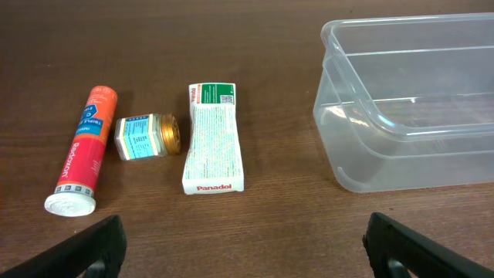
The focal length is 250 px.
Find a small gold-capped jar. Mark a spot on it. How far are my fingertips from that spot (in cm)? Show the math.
Where the fingertips would meet: pixel (245, 228), depth ≈ 9.5 cm
Small gold-capped jar: pixel (147, 132), depth ≈ 22.0 cm
Ahead = object depth - fingertip depth = 22.0 - 9.5 = 12.5 cm
Right of the fingertips ≈ -8.8 cm
Down from the fingertips ≈ -4.0 cm
Distance = √(ahead² + right² + down²) = √(12.5² + (-8.8)² + (-4.0)²) = 15.8 cm
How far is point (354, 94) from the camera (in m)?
0.169
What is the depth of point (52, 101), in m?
0.297
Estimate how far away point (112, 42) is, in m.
0.375
